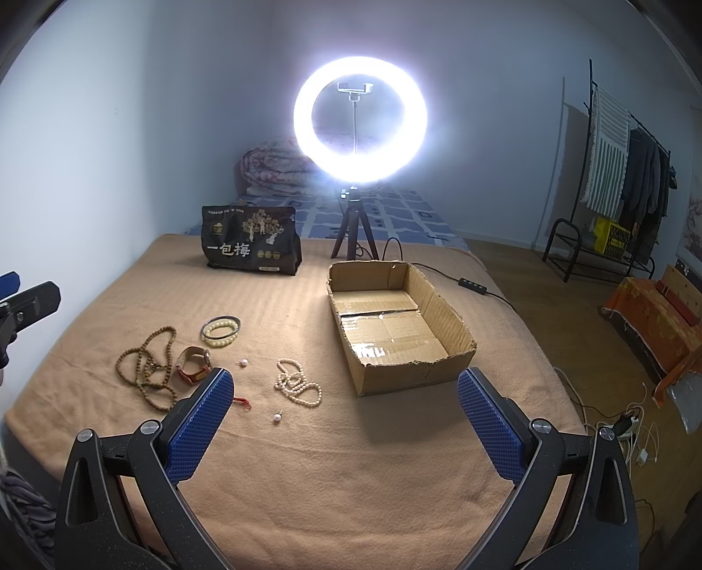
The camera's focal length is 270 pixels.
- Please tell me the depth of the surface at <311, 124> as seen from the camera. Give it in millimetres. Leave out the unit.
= 453
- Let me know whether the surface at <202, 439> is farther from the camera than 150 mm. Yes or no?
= no
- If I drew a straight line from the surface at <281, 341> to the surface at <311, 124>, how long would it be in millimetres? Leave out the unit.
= 408
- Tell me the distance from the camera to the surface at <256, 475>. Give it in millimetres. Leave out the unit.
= 222
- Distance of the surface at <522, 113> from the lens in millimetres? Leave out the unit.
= 1270
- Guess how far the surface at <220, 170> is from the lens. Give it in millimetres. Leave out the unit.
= 1006
